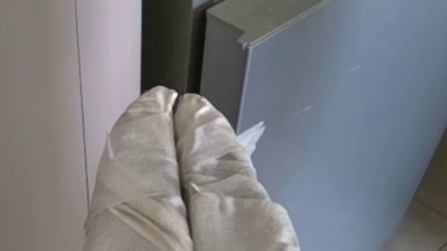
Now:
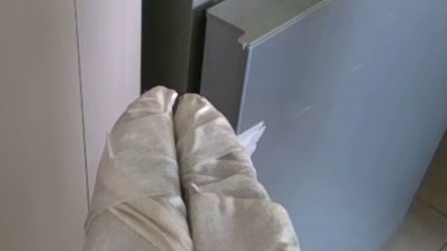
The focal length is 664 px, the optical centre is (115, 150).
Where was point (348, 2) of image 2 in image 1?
[347, 2]
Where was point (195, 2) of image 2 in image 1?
[195, 2]
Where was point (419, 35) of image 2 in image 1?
[418, 36]
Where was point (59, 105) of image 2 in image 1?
[59, 105]
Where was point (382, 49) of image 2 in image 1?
[382, 49]
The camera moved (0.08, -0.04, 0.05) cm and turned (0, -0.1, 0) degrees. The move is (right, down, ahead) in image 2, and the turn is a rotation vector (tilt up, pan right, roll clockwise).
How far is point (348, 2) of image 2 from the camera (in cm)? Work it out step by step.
Match in image 1: (347, 2)
Lens distortion: small
Corrected for the turn = (347, 2) rotated by (0, 0.1, 0) degrees = (348, 2)
Parallax in x = 348 - 348 = 0 px, too small to triangulate
Depth: about 59.8 cm
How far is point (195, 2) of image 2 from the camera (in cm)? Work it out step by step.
Match in image 1: (195, 2)
Lens distortion: small
Corrected for the turn = (195, 2) rotated by (0, 0.1, 0) degrees = (196, 2)
Parallax in x = 196 - 195 = 1 px, too small to triangulate
Depth: about 55.1 cm
